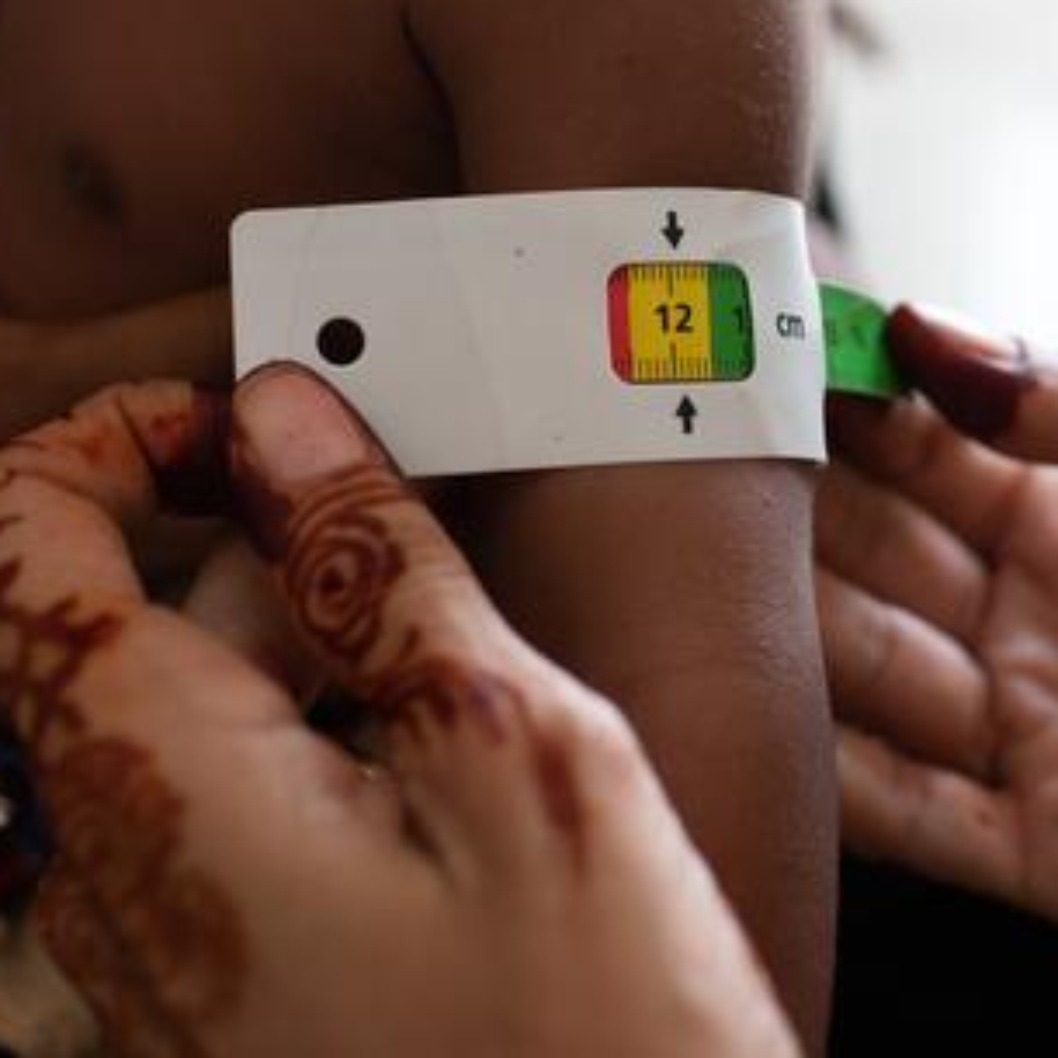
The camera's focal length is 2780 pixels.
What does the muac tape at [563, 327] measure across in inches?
About 1.4 inches
